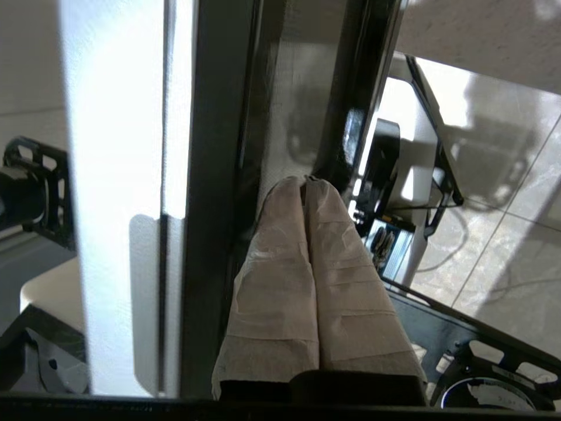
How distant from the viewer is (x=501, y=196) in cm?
102.9

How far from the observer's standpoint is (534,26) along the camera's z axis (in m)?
0.260

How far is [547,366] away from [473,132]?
750mm

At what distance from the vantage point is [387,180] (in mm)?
924

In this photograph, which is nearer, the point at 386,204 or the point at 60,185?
the point at 60,185

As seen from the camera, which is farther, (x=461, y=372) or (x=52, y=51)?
(x=52, y=51)

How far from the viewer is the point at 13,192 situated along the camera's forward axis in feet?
1.592

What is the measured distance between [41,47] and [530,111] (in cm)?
117.1

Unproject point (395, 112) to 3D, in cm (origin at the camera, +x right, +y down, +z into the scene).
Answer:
(25.9, -22.1, 86.2)

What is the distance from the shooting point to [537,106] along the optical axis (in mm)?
919

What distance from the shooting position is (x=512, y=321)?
1.154 meters

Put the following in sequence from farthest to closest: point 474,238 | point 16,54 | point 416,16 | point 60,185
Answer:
point 474,238, point 16,54, point 60,185, point 416,16

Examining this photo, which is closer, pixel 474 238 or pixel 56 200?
pixel 56 200

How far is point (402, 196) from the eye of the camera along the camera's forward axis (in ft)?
3.036

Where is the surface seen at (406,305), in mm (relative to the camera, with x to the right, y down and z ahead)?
(138, 105, 422)

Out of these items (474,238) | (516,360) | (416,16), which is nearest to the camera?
(416,16)

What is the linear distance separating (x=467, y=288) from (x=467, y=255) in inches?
4.55

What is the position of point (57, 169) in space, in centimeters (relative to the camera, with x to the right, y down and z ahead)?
(-32.3, -5.9, 52.9)

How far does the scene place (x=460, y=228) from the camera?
3.630ft

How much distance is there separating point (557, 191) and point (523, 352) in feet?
2.527

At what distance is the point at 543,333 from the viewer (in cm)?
113.2

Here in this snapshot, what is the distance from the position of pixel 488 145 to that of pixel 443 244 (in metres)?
0.314

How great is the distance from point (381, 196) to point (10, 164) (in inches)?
29.86
